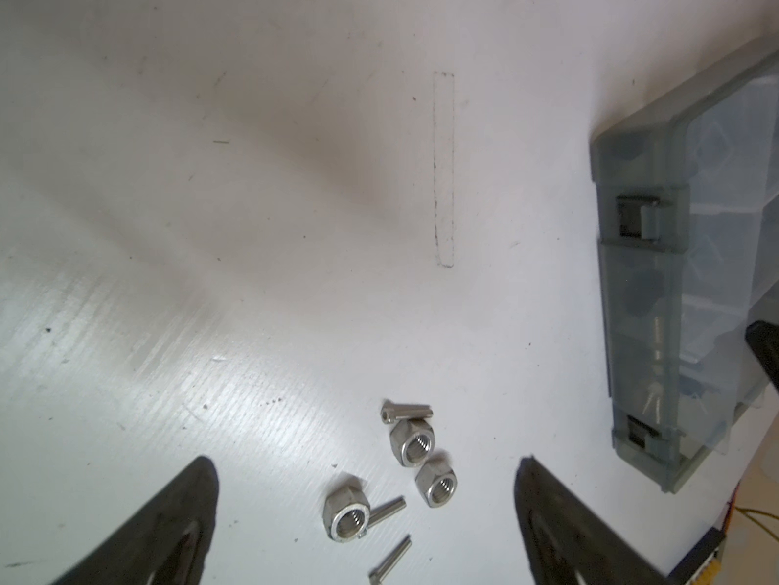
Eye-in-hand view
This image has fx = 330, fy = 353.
If you crop this photo a little at a time from the bottom edge, which of the thin silver screw at 395,553 or the silver nut at 412,434 gets cut off first? Return JSON.

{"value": "the thin silver screw"}

Sweeping upward from the bottom border of the picture, would the thin silver screw at 395,553 be reached before the silver nut at 412,434? Return JSON.

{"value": "yes"}

